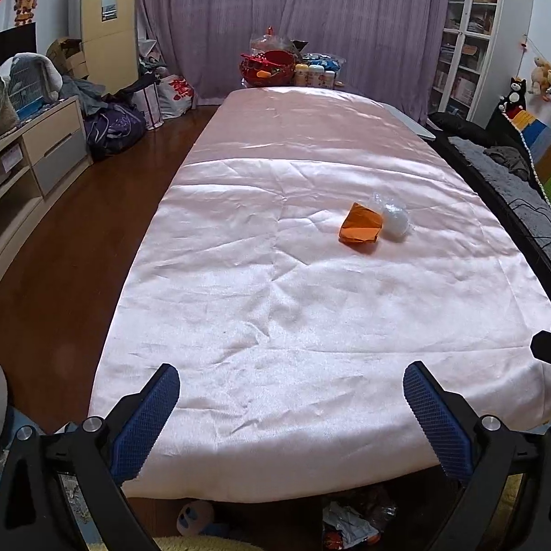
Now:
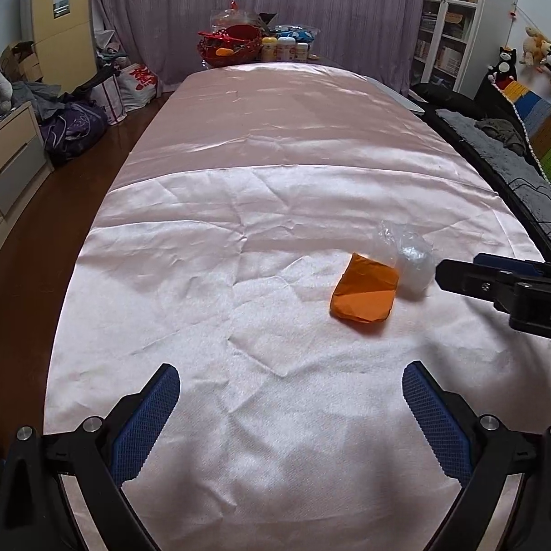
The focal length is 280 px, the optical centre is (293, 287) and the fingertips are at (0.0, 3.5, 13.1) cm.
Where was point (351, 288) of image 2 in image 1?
[352, 224]
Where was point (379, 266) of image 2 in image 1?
[370, 211]
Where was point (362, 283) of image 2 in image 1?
[359, 221]
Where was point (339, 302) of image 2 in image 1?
[344, 231]
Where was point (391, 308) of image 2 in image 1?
[377, 238]
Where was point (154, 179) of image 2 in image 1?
[219, 160]
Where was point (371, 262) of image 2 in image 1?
[365, 208]
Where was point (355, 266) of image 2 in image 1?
[355, 209]
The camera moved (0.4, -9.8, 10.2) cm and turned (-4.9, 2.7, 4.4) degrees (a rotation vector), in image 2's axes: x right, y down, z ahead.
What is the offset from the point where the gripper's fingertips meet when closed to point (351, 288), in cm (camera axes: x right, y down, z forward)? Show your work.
Same point in image 1: (352, 224)
Lens distortion: small
Corrected for the turn = (352, 224) rotated by (4.9, -2.7, -4.4) degrees = (334, 195)
Parallax in y = 195 − 288 = -93 px
Pixels from centre = 195 − 287 = -92 px
Depth = (focal length × move down − pixels from centre × move ahead) ÷ parallax = (280 × (-9.8) − (-92) × 10.2) ÷ (-93) = (-2744 − (-938.4)) ÷ (-93) = -1805.6 ÷ (-93) = 19.4 cm
Right of the camera = (x − centre x) × depth ÷ focal length = (351 − 293) × 19.4 ÷ 280 = 4.0 cm
Down from the camera = (y − centre y) × depth ÷ focal length = (288 − 287) × 19.4 ÷ 280 = 0.1 cm
Offset = (right, down, depth) − fingertips = (4.0, 0.1, 19.4) − (0.0, 3.5, 13.1) = (4.0, -3.4, 6.3) cm
If I closed now, would that point be between the fingertips? no
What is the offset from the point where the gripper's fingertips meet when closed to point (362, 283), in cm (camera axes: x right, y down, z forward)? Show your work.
Same point in image 1: (359, 221)
Lens distortion: small
Corrected for the turn = (359, 221) rotated by (4.9, -2.7, -4.4) degrees = (340, 191)
Parallax in y = 191 − 283 = -92 px
Pixels from centre = 191 − 287 = -96 px
Depth = (focal length × move down − pixels from centre × move ahead) ÷ parallax = (280 × (-9.8) − (-96) × 10.2) ÷ (-92) = (-2744 − (-979.2)) ÷ (-92) = -1764.8 ÷ (-92) = 19.2 cm
Right of the camera = (x − centre x) × depth ÷ focal length = (362 − 293) × 19.2 ÷ 280 = 4.7 cm
Down from the camera = (y − centre y) × depth ÷ focal length = (283 − 287) × 19.2 ÷ 280 = -0.3 cm
Offset = (right, down, depth) − fingertips = (4.7, -0.3, 19.2) − (0.0, 3.5, 13.1) = (4.7, -3.8, 6.1) cm
If I closed now, would that point be between the fingertips? no
